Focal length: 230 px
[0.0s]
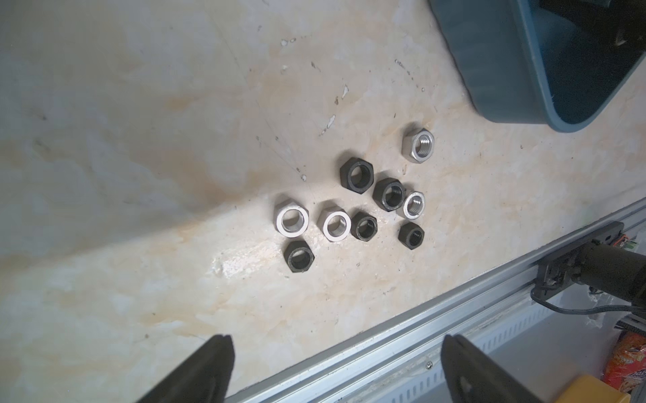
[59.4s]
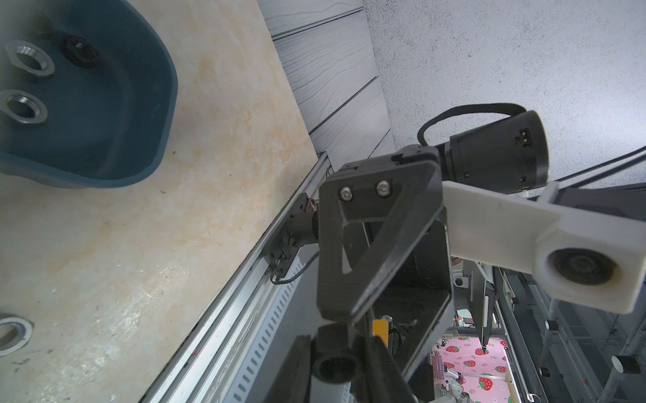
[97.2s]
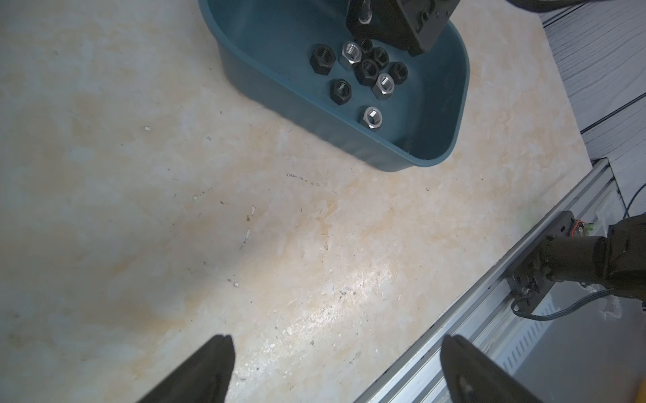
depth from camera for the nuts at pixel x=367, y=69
26.3cm.
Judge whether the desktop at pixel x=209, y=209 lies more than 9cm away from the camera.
Yep.
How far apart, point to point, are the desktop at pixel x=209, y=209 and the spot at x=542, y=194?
51.2cm.
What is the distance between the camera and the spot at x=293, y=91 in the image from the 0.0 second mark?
14.9cm.
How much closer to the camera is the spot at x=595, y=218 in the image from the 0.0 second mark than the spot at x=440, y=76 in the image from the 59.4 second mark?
20.2cm.
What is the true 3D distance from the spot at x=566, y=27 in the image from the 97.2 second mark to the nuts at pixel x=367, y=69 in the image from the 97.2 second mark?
52.1cm.
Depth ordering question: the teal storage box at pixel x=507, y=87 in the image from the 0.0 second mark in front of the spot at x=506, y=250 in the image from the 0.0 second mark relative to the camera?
Yep.
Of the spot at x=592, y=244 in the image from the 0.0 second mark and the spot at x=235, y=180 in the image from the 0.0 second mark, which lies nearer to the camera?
The spot at x=235, y=180 in the image from the 0.0 second mark.
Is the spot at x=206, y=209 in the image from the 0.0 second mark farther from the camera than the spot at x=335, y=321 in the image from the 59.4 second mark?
Yep.
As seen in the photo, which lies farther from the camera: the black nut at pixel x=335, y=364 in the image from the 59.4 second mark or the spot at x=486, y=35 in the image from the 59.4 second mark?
The spot at x=486, y=35 in the image from the 59.4 second mark.
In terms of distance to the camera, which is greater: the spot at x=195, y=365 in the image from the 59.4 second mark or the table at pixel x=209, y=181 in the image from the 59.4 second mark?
The table at pixel x=209, y=181 in the image from the 59.4 second mark.
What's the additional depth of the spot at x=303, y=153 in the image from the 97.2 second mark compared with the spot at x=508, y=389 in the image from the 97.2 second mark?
17.1cm.
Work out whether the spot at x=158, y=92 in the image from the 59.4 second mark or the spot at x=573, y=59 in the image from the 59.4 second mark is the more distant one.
The spot at x=573, y=59 in the image from the 59.4 second mark.
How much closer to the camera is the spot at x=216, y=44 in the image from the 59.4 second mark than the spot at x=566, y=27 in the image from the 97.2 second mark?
9.0cm.
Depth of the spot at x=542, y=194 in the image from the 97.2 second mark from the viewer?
39.2cm.
